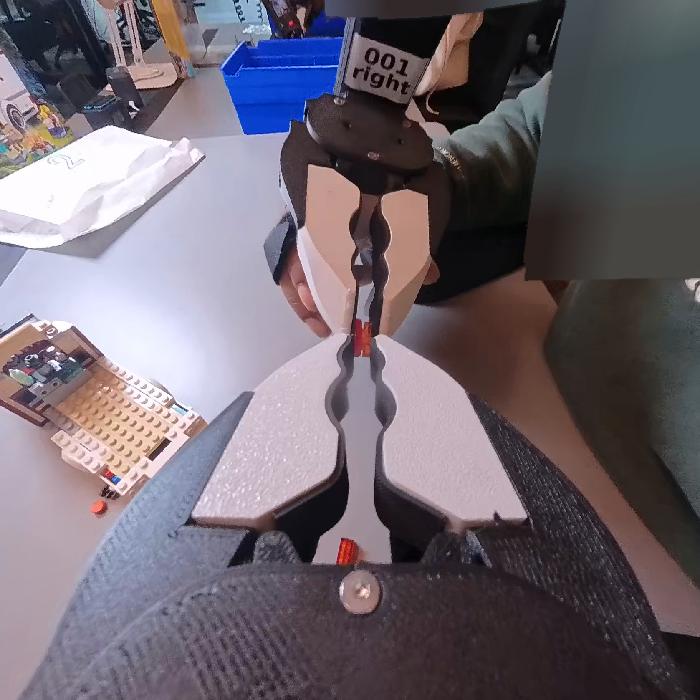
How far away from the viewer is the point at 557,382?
26.4 centimetres

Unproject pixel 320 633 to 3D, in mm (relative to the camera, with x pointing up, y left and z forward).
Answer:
(-38, 4, 44)

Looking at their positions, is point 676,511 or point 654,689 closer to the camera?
point 654,689

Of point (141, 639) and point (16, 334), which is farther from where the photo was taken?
point (16, 334)

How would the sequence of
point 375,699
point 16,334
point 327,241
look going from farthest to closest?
point 16,334
point 327,241
point 375,699

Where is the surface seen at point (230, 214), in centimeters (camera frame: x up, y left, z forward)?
(17.2, 15.0, 44.4)

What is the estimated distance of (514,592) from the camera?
0.048 metres

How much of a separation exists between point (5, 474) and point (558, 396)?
1.350ft

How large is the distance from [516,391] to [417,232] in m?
0.165

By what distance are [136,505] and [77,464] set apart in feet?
0.693

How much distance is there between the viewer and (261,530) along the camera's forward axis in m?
0.062

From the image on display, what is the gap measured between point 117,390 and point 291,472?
0.249m

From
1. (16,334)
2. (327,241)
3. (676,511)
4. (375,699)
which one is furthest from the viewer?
(16,334)

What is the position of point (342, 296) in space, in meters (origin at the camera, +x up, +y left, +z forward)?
(0.023, 0.003, 0.147)

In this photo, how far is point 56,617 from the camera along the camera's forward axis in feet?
0.625

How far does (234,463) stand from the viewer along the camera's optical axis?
7.4 cm

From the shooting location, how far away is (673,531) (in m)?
0.186

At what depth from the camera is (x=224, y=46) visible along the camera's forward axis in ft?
3.716

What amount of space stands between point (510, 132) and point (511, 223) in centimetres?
8.3

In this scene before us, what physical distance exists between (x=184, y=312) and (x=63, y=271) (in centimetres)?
16.8

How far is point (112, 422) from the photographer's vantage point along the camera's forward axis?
24.4 centimetres

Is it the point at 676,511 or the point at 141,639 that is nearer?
the point at 141,639

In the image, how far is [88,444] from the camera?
0.769 ft
